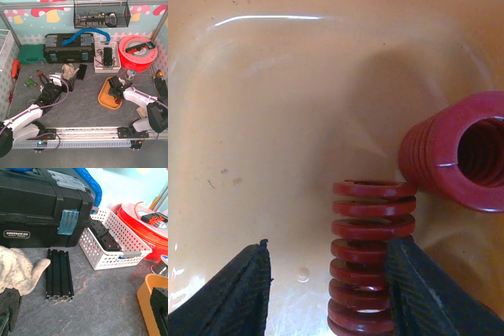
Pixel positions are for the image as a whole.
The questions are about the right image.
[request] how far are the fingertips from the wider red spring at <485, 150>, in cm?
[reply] 6.0 cm
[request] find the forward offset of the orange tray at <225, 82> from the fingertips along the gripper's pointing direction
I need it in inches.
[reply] 2.3 in
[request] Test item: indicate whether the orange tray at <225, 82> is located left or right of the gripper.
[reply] left
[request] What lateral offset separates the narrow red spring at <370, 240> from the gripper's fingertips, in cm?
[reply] 1.6 cm right
